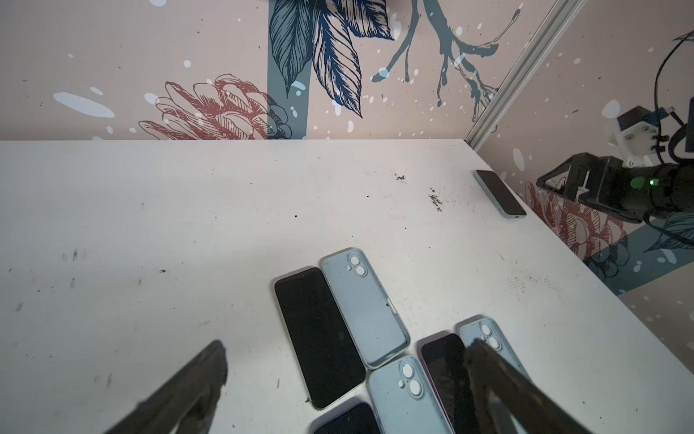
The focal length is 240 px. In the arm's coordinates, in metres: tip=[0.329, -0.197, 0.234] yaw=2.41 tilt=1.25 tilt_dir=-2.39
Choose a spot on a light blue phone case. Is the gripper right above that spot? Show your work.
Light blue phone case: at (408, 413)
Where the gripper would land: (287, 424)
Offset right in the picture ≈ 0.135 m
Offset up in the picture ≈ 0.011 m
Picture right, in the arm's axes = (cos(yaw), sin(yaw)) = (cos(2.41), sin(2.41)) = (-0.744, 0.668)
Picture up, in the arm's axes = (-sin(yaw), cos(yaw)) = (-0.668, -0.744)
Move = offset right × picture right + offset up × picture up = 0.135 × (-0.744, 0.668) + 0.011 × (-0.668, -0.744) = (-0.108, 0.082) m
Target = tip + move = (0.329, -0.197) + (-0.108, 0.082) = (0.221, -0.115) m
Distance to move = √((-0.108)² + 0.082²) = 0.136 m
Lined up (within 0.02 m)? 0.136 ≥ 0.02, so no
